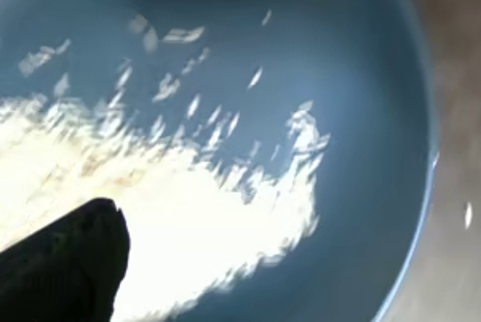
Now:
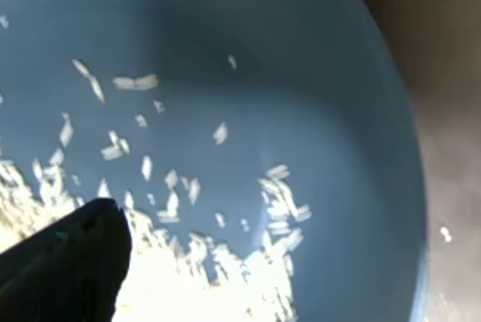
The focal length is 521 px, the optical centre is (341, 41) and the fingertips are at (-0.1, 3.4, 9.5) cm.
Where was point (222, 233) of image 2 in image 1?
[258, 157]
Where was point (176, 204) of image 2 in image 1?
[220, 133]
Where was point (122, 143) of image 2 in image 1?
[176, 83]
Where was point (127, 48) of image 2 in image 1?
[169, 4]
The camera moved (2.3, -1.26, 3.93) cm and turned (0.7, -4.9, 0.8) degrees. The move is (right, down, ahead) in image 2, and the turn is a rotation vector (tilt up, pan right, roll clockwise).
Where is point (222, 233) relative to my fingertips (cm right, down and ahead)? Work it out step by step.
Match in image 1: (258, 157)
Lens distortion: small
With the camera's turn undone = (258, 157) rotated by (-0.7, 4.9, -0.8) degrees = (305, 163)
Shift in x = 305 - 222 = 83 px
Pixels from centre = 305 - 341 = -36 px
Depth = (focal length * move right - pixels from centre * move ahead) / shift = (521 * 2.3 - (-36) * 3.93) / 83 = (1198.3 - (-141.48)) / 83 = 1339.78 / 83 = 16.1 cm
Right of the camera = (x - centre x) * depth / focal length = (222 - 341) * 16.1 / 521 = -3.7 cm
Down from the camera = (y - centre y) * depth / focal length = (233 - 41) * 16.1 / 521 = 5.9 cm
Offset = (right, down, depth) - fingertips = (-3.7, 5.9, 16.1) - (-0.1, 3.4, 9.5) = (-3.6, 2.5, 6.6) cm
Between the fingers? no
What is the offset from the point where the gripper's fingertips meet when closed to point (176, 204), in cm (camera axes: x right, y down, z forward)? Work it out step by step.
Match in image 1: (220, 133)
Lens distortion: small
With the camera's turn undone = (220, 133) rotated by (-0.7, 4.9, -0.8) degrees = (267, 139)
Shift in x = 267 - 176 = 91 px
Pixels from centre = 267 - 341 = -74 px
Depth = (focal length * move right - pixels from centre * move ahead) / shift = (521 * 2.3 - (-74) * 3.93) / 91 = (1198.3 - (-290.82)) / 91 = 1489.12 / 91 = 16.4 cm
Right of the camera = (x - centre x) * depth / focal length = (176 - 341) * 16.4 / 521 = -5.2 cm
Down from the camera = (y - centre y) * depth / focal length = (204 - 41) * 16.4 / 521 = 5.1 cm
Offset = (right, down, depth) - fingertips = (-5.2, 5.1, 16.4) - (-0.1, 3.4, 9.5) = (-5.1, 1.7, 6.9) cm
Between the fingers? no
